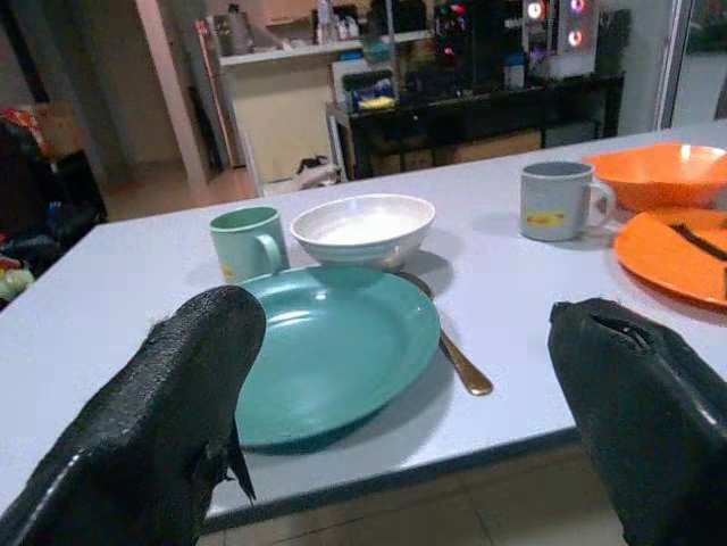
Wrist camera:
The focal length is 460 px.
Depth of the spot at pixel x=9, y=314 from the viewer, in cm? Roughly 52.2 cm from the viewpoint.
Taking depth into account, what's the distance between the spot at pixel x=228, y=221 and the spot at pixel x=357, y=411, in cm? approx 31.2 cm
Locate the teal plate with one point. x=331, y=347
